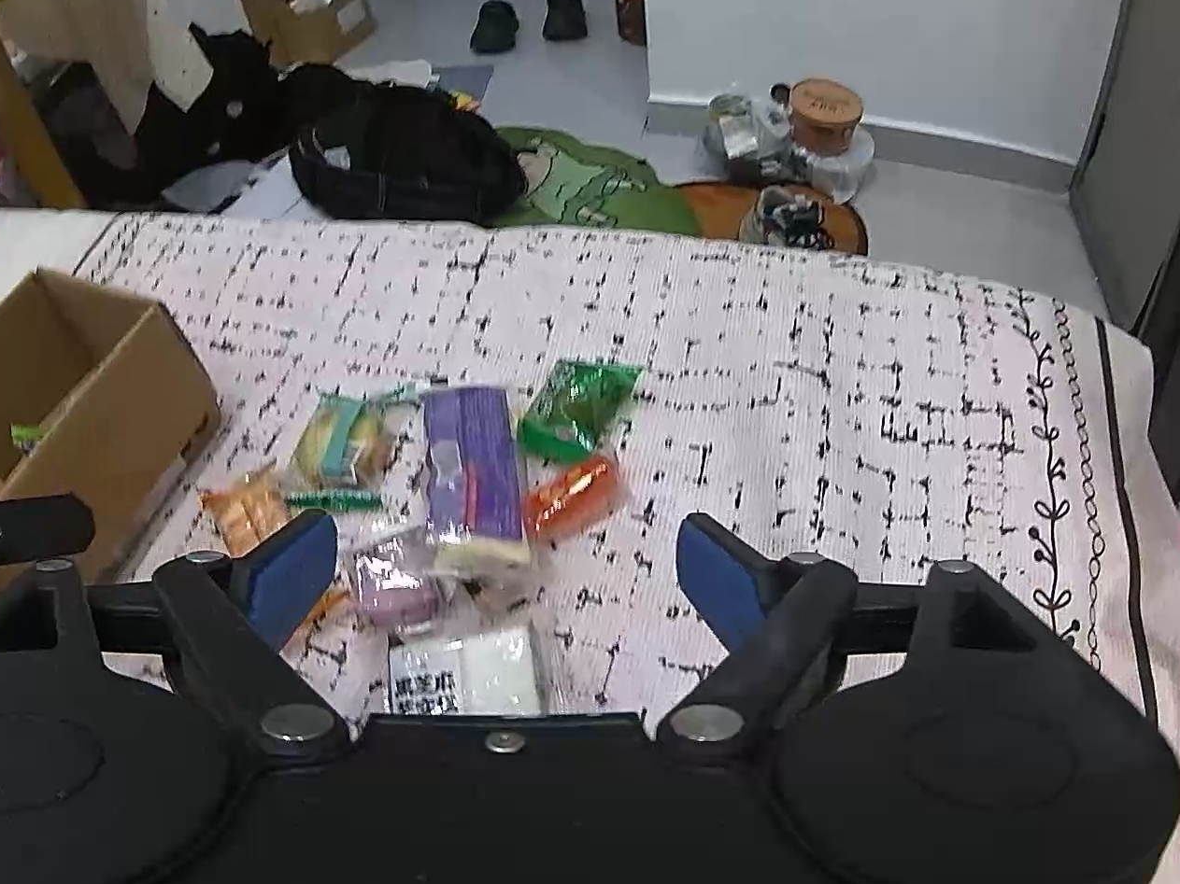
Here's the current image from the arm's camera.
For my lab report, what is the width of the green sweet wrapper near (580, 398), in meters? 0.037m.
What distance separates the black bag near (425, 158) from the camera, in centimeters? 112.9cm.
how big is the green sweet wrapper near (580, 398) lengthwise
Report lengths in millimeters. 52mm.
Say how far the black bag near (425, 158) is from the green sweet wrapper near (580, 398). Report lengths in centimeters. 88.9cm.
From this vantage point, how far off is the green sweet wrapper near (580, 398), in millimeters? 328mm.
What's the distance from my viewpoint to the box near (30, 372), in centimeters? 41.0cm.
